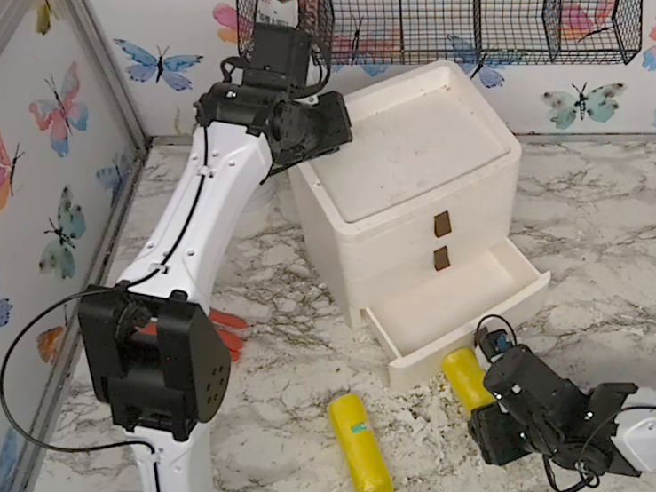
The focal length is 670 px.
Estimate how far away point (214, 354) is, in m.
0.544
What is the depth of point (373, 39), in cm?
112.9
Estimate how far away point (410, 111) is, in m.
0.934
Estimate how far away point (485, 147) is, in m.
0.896
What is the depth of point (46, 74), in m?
1.005
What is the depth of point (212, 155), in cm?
59.0
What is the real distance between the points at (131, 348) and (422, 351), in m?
0.420
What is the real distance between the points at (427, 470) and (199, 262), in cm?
47.7
